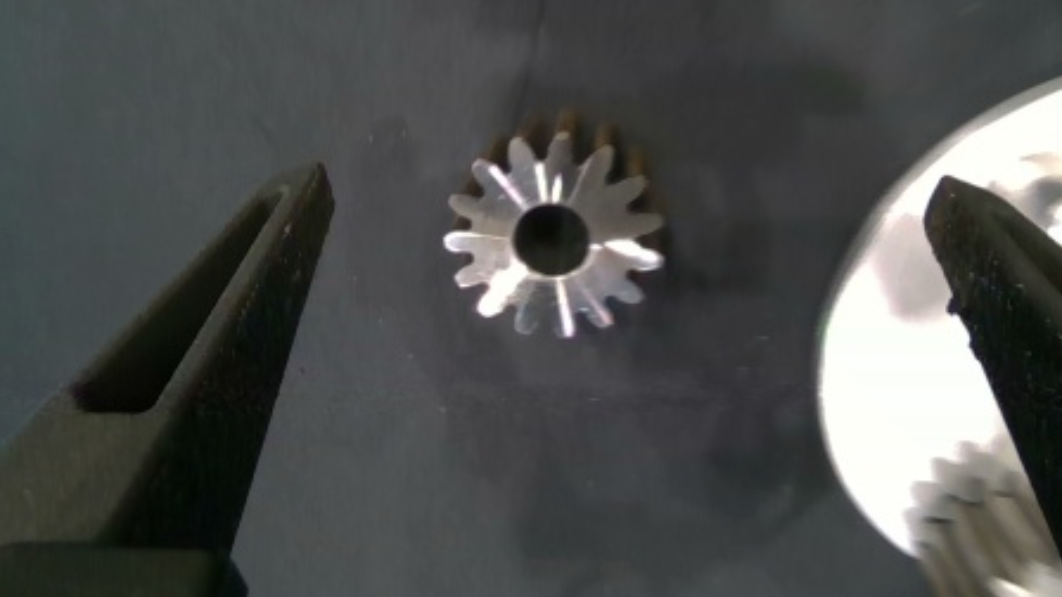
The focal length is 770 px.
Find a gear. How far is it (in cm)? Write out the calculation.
Location: (548, 240)
Edge pixels: (524, 140), (578, 312)
Size in the image = sqrt((578 - 524)^2 + (312 - 140)^2) = 180 px
Actual size ≈ 4.0 cm
Depth = focal length * actual size / size in the image = 770 * 4.0 / 180 = 17.1 cm
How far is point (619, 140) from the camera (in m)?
0.169
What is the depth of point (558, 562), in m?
0.210
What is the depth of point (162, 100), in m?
0.171
